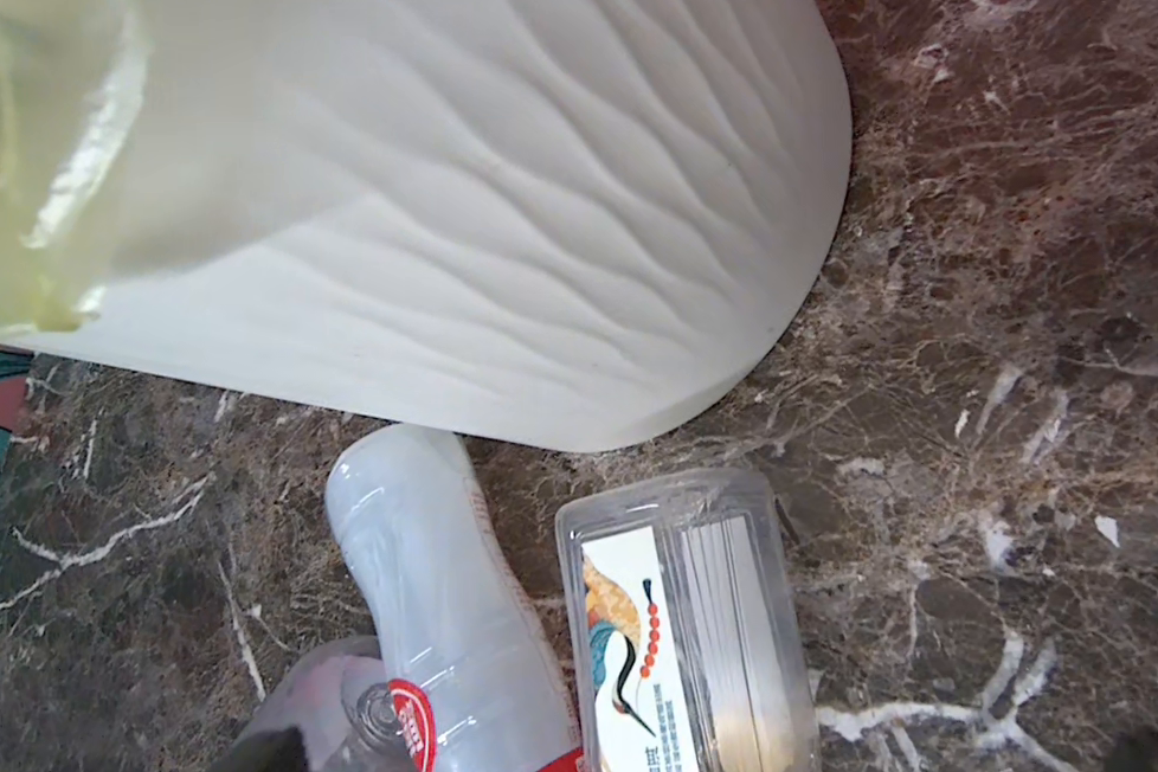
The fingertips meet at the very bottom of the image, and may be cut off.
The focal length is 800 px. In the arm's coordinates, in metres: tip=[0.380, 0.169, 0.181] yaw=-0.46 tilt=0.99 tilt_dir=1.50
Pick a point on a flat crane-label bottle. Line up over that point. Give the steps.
Flat crane-label bottle: at (692, 670)
Spot straight below the gripper: (998, 731)
Error right in the picture ≈ -0.063 m
Error up in the picture ≈ 0.013 m
Picture right, in the arm's axes = (cos(yaw), sin(yaw)) = (cos(-0.46), sin(-0.46)) = (0.896, -0.444)
Picture up, in the arm's axes = (-sin(yaw), cos(yaw)) = (0.444, 0.896)
Move = error right · picture right + error up · picture up = -0.063 · (0.896, -0.444) + 0.013 · (0.444, 0.896) = (-0.051, 0.040) m
New position = tip + move = (0.380, 0.169) + (-0.051, 0.040) = (0.329, 0.209) m
Length of the move = √((-0.051)² + 0.040²) = 0.065 m
Lined up before the move (within 0.02 m)? 0.065 ≥ 0.02, so no
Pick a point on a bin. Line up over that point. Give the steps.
Bin: at (495, 77)
Spot straight below the gripper: (998, 731)
Error right in the picture ≈ -0.044 m
Error up in the picture ≈ 0.111 m
Picture right, in the arm's axes = (cos(yaw), sin(yaw)) = (cos(-0.46), sin(-0.46)) = (0.896, -0.444)
Picture up, in the arm's axes = (-sin(yaw), cos(yaw)) = (0.444, 0.896)
Move = error right · picture right + error up · picture up = -0.044 · (0.896, -0.444) + 0.111 · (0.444, 0.896) = (0.010, 0.119) m
New position = tip + move = (0.380, 0.169) + (0.010, 0.119) = (0.390, 0.288) m
Length of the move = √(0.010² + 0.119²) = 0.119 m
Lined up before the move (within 0.02 m)? 0.119 ≥ 0.02, so no
